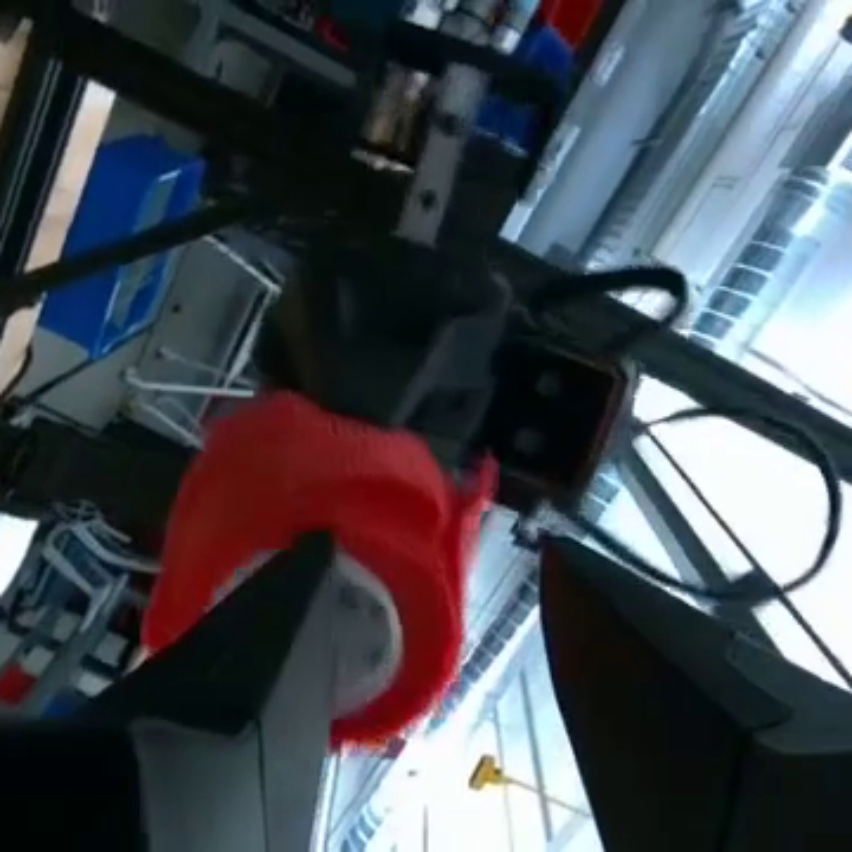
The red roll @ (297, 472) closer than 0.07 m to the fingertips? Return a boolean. True
